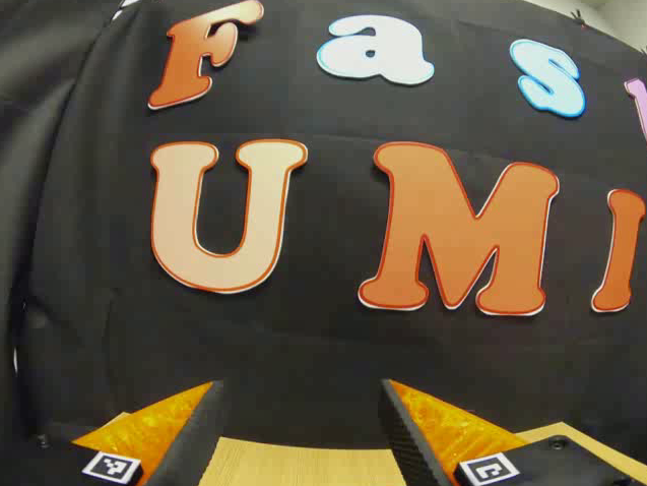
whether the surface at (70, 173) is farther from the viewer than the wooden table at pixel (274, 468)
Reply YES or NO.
YES
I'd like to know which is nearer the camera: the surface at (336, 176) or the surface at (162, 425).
The surface at (162, 425)
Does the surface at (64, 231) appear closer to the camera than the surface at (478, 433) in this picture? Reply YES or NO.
NO
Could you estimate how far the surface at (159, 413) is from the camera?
0.103 meters
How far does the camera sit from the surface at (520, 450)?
0.066 meters
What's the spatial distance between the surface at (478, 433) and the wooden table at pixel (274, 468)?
0.566 meters
